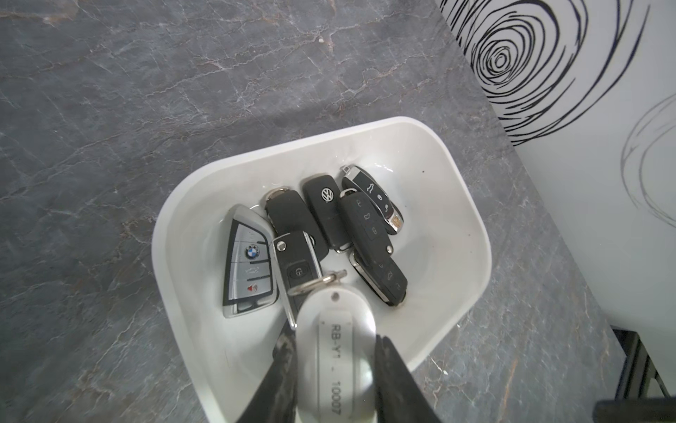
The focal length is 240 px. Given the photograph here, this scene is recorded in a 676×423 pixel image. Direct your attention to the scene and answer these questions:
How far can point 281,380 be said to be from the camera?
0.230 ft

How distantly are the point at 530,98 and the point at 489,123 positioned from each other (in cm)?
10.2

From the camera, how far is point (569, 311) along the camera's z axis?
362mm

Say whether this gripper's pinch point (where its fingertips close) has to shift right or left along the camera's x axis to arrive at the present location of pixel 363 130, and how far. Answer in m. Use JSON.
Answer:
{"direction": "right", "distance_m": 0.023}

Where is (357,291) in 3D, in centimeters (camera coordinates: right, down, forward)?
(0.9, 2.8, 9.2)

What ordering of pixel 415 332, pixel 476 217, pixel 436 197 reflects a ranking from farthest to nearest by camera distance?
pixel 436 197
pixel 476 217
pixel 415 332

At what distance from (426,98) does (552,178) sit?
0.971 feet

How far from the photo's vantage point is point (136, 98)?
19.1 cm

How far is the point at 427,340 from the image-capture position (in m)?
0.173

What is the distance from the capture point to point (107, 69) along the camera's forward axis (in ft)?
0.616

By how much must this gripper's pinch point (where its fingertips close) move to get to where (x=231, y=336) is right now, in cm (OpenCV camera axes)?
(-7.6, 3.4, 7.7)

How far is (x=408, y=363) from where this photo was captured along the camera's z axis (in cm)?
16.0

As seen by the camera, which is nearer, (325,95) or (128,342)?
(128,342)

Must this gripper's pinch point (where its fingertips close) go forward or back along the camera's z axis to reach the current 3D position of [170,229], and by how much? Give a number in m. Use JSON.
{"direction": "forward", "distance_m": 0.030}

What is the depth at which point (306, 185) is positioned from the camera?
0.215 metres

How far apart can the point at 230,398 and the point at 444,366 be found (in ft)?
0.721

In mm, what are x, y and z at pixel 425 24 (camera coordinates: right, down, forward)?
(150, -294, 392)

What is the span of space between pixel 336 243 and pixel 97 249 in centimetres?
17.0

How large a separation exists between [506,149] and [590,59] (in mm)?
152

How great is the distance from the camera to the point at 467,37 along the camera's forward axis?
458mm

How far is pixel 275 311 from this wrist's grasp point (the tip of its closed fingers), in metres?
0.111

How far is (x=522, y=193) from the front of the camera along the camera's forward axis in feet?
1.270

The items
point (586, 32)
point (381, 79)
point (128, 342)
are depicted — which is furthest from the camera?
point (586, 32)

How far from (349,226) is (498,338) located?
9.48 inches

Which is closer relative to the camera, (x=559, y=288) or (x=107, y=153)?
(x=107, y=153)

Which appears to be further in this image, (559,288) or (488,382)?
(559,288)

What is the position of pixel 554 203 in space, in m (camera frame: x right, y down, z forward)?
(0.409, -0.018, 0.440)
